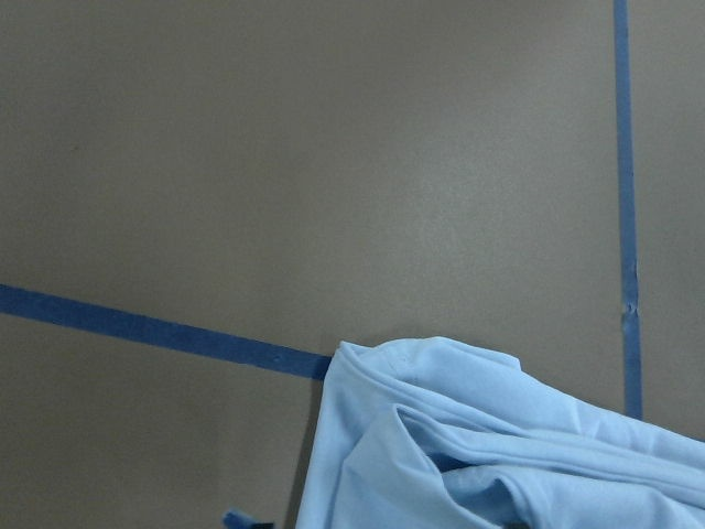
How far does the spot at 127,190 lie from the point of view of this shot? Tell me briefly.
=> Roughly 203 mm from the viewpoint.
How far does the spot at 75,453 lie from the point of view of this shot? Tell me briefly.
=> Roughly 172 mm from the viewpoint.
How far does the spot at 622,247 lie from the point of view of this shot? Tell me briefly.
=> Roughly 263 mm from the viewpoint.
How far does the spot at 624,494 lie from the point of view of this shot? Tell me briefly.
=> Roughly 210 mm from the viewpoint.
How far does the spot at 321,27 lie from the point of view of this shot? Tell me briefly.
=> Roughly 253 mm from the viewpoint.
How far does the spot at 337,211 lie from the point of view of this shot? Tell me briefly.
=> Roughly 225 mm from the viewpoint.
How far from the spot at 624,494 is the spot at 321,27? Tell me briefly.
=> Around 251 mm.
